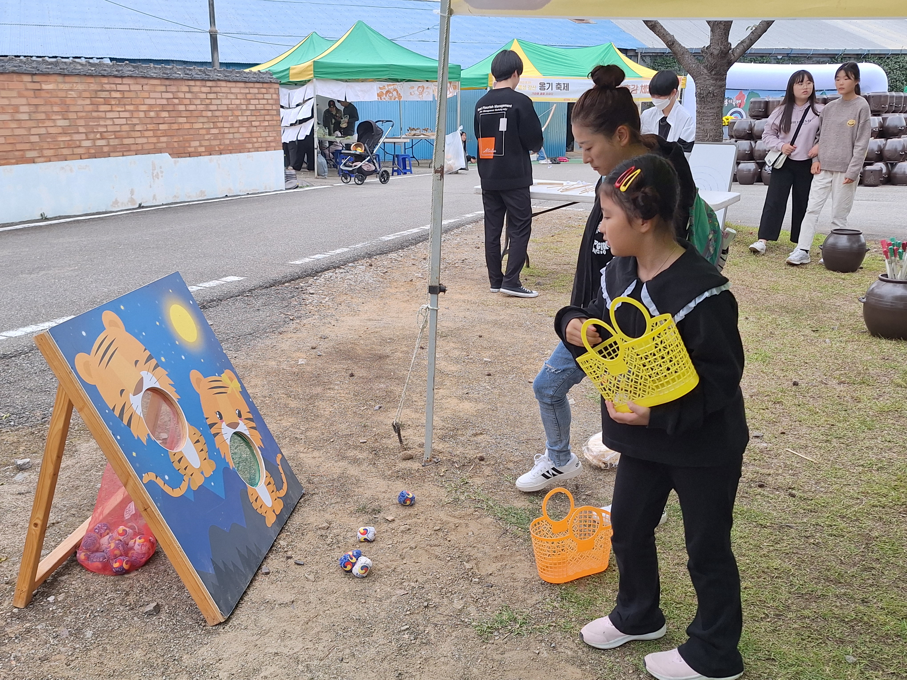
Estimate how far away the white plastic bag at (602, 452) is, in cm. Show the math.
Edges: (589, 438), (614, 467)
True size ≈ 19.4 cm
Size in the image = √((614 - 589)² + (467 - 438)²) = 38 px
Focal length ≈ 730 px
Depth = focal length × true size / size in the image = 730 × 19.4 / 38 = 372.7 cm
